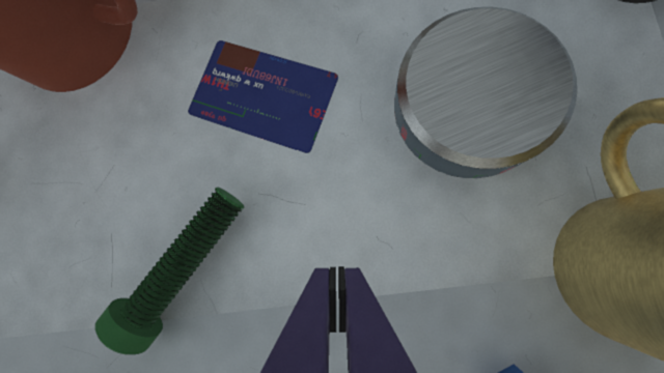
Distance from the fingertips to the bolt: 10.5 centimeters.
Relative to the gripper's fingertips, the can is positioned 7.1 centimeters to the right, 7.2 centimeters up and 5.5 centimeters forward.
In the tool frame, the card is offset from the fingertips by 4.6 centimeters to the left, 7.2 centimeters up and 10.6 centimeters forward.
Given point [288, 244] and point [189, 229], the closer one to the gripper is point [288, 244].
